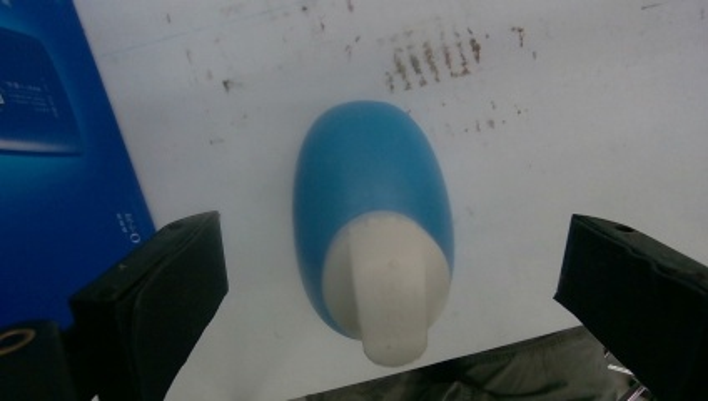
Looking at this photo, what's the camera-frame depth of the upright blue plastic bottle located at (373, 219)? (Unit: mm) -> 94
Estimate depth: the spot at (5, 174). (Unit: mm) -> 163
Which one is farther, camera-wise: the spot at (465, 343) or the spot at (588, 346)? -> spot at (588, 346)
